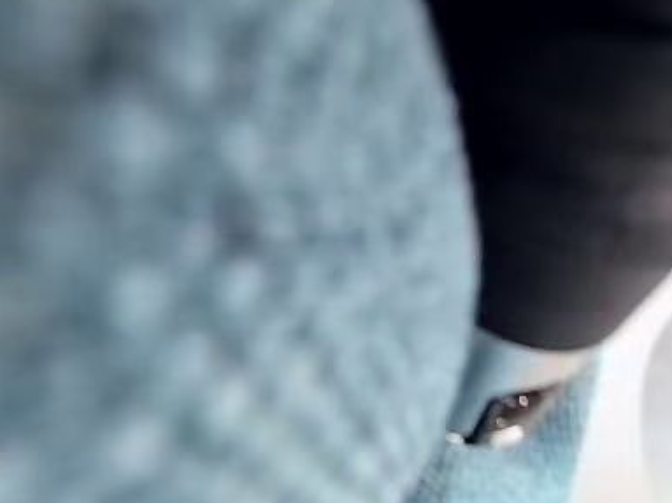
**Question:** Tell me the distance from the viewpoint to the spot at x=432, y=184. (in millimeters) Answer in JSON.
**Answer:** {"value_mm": 70}

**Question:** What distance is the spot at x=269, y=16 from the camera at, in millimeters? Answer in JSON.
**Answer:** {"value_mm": 48}

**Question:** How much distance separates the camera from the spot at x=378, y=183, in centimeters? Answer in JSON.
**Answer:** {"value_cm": 6.4}

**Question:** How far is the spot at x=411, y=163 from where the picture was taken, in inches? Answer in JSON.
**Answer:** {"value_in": 2.6}

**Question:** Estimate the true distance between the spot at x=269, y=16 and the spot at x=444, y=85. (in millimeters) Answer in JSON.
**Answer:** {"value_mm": 29}

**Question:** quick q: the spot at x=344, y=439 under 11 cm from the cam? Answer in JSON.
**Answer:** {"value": true}

